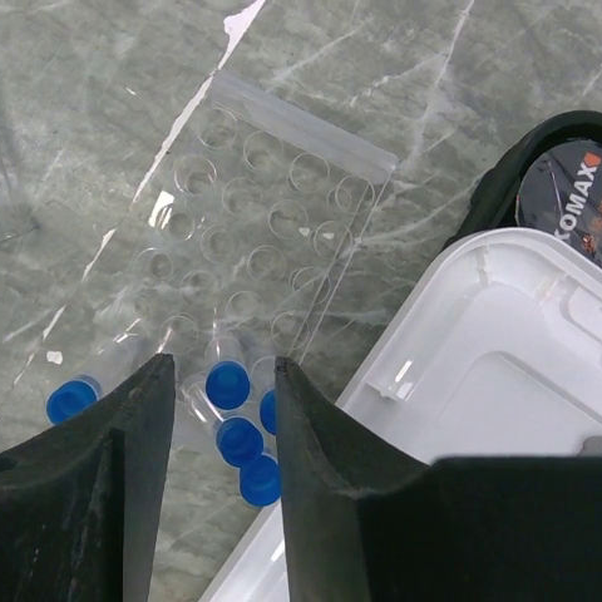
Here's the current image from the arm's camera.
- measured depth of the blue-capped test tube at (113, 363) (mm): 238
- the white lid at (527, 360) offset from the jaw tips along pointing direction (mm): 31
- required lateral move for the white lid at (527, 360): right
